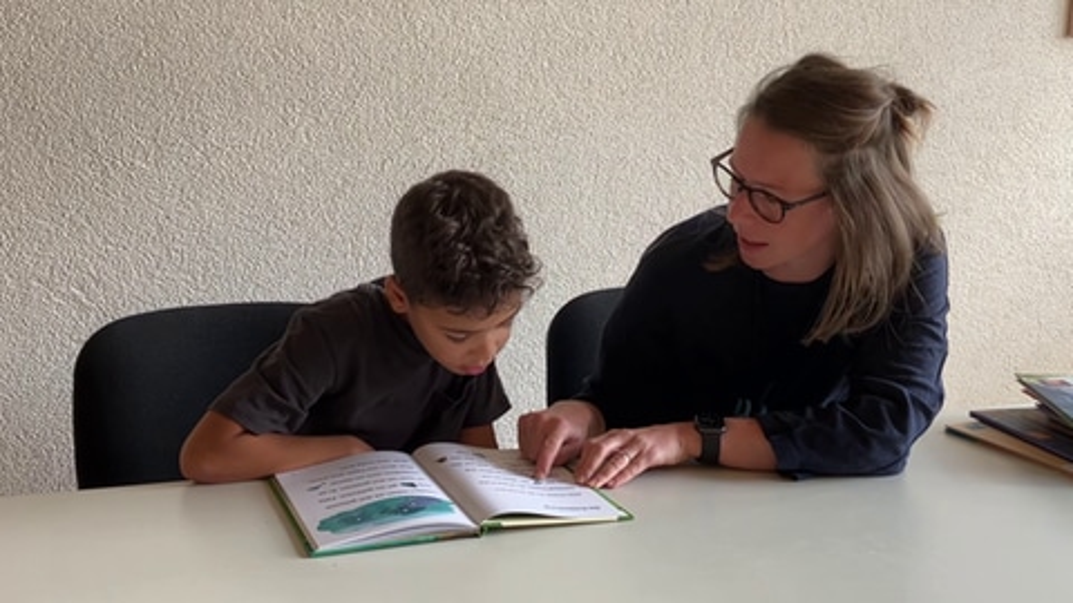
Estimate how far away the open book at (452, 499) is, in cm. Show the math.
Opposite edges: (299, 533), (611, 499)
True size ≈ 32.0 cm
Size in pixels = √((611 − 299)² + (533 − 499)²) = 314 px
Focal length ≈ 1160 px
Depth = focal length × true size / size in pixels = 1160 × 32.0 / 314 = 118.2 cm
